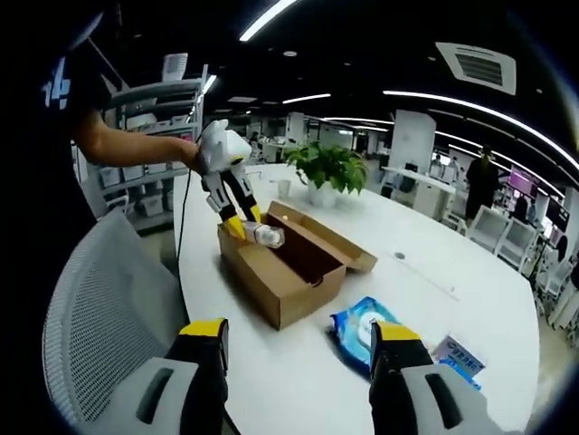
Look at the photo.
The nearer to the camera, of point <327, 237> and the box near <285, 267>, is the box near <285, 267>.
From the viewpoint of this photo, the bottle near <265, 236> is 29.9 cm away.
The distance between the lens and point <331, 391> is 20.9 cm.
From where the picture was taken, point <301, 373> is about 23.7 cm away.
